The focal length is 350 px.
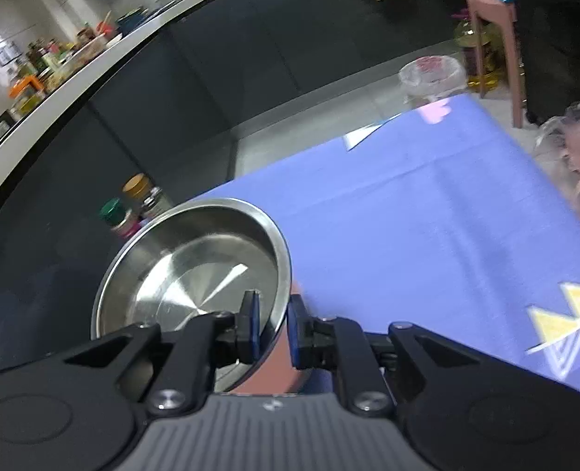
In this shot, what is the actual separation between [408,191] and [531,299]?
0.172 metres

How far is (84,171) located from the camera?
637 millimetres

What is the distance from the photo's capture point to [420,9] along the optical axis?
1.207 meters

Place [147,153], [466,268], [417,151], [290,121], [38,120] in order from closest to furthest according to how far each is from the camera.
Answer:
[466,268] < [417,151] < [38,120] < [147,153] < [290,121]

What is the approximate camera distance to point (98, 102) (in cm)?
72.5

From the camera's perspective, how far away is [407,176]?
359 mm

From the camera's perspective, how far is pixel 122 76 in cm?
85.0

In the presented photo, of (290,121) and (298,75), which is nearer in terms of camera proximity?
(298,75)

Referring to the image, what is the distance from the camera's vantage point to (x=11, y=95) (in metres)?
0.817

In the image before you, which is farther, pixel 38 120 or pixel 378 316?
pixel 38 120

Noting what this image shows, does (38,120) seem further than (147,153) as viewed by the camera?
No

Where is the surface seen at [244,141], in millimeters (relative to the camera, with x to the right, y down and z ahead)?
(-227, -467, 1673)

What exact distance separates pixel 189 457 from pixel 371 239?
303 mm

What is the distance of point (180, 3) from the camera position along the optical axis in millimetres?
1150

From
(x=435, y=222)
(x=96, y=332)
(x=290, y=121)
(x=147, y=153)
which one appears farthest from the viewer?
(x=290, y=121)

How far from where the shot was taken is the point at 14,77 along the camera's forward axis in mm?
991

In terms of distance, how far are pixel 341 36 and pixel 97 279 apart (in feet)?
4.412

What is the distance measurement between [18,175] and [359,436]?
0.656m

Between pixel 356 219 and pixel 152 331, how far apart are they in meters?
0.293

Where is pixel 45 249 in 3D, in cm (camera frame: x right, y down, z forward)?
(-42.5, 3.0, 49.5)

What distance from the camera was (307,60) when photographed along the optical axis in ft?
4.615

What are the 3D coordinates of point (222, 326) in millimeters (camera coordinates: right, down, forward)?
(-20, 27, 98)

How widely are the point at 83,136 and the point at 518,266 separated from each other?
0.811 m
